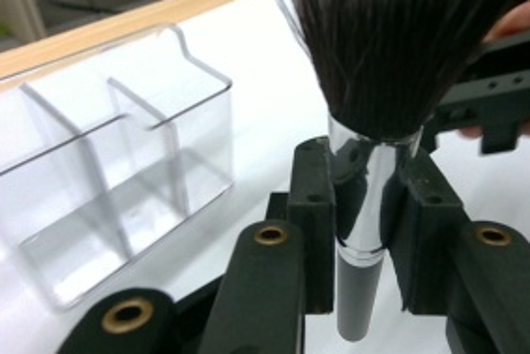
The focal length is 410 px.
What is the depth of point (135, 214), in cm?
22.1
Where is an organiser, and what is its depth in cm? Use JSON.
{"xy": [83, 150], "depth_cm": 17.3}
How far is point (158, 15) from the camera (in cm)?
50.3
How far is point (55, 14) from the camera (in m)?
1.66
